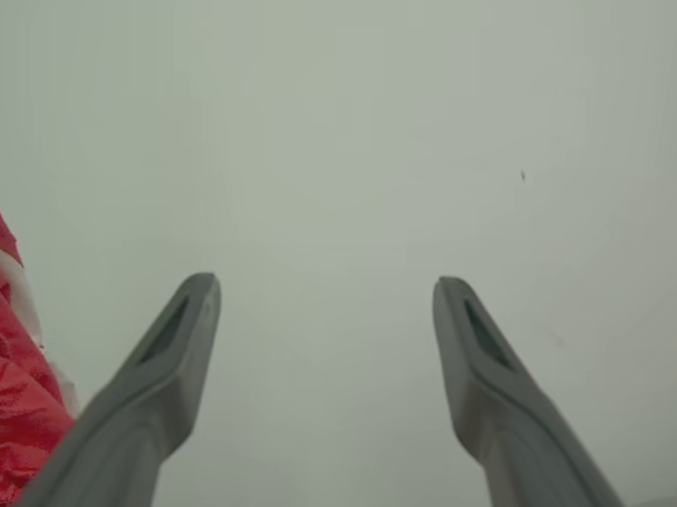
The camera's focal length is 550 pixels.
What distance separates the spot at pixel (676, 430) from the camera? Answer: 55.3 centimeters
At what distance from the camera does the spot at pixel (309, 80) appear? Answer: 55.8 centimeters
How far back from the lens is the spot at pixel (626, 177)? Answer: 51.5 centimeters
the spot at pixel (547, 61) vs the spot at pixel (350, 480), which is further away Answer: the spot at pixel (350, 480)
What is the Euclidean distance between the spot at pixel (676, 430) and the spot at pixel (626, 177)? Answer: 26.6 centimeters
